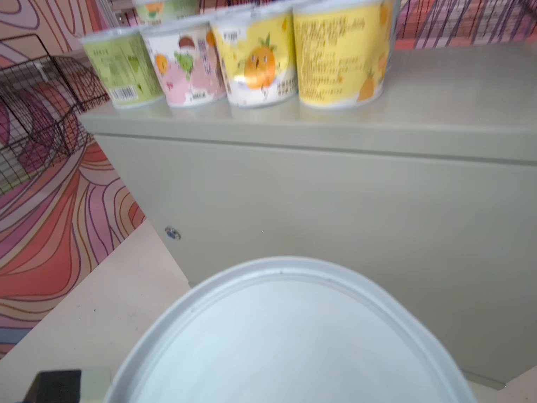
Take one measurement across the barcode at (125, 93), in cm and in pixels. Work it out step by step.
Actual size ~ 2.9 cm
Edge pixels: (111, 96), (136, 91)
Size in the image = sqrt((136 - 111)**2 + (96 - 91)**2) = 25 px
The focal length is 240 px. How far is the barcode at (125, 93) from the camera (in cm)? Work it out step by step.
Distance from the camera = focal length * actual size / size in the image = 240 * 2.9 / 25 = 27.8 cm
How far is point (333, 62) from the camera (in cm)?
17.5
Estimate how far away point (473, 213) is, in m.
0.177
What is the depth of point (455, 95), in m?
0.179
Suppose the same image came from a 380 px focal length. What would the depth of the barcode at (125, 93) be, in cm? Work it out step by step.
Distance from the camera = focal length * actual size / size in the image = 380 * 2.9 / 25 = 44.1 cm
